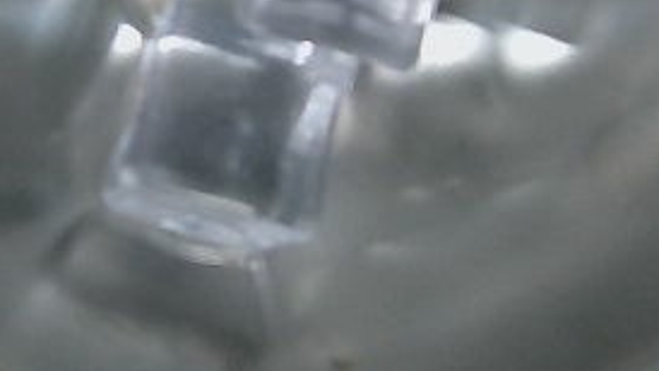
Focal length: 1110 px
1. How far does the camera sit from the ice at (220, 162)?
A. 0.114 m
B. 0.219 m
A
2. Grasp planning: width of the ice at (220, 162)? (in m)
0.020 m
